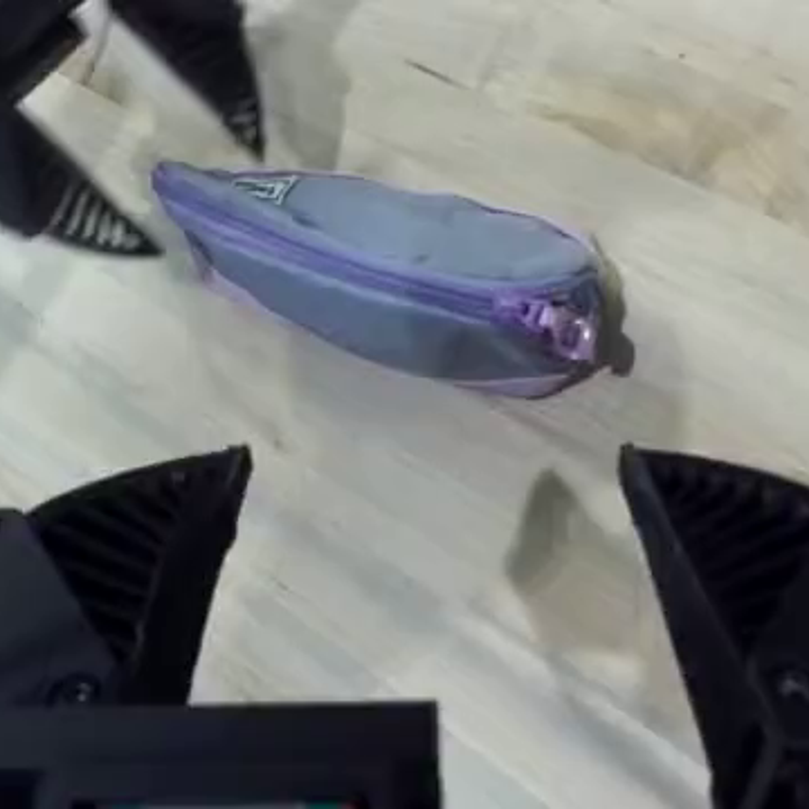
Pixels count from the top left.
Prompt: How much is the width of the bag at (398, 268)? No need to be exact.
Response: 8cm

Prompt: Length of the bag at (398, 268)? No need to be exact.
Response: 21cm

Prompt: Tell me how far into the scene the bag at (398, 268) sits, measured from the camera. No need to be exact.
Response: 32cm

